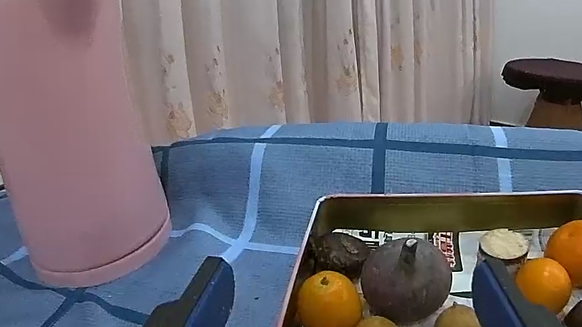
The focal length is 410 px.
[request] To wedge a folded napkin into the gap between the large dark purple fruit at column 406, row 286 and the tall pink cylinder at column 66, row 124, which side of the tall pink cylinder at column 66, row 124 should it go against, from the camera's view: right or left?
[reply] right
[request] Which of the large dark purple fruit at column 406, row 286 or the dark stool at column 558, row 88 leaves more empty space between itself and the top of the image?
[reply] the large dark purple fruit
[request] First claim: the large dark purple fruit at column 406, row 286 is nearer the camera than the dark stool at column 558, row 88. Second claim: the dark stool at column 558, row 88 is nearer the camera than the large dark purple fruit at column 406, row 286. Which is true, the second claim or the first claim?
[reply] the first claim
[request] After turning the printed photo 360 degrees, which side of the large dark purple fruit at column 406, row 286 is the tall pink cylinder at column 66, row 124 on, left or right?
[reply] left
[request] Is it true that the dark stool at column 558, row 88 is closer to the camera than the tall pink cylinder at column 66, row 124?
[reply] no
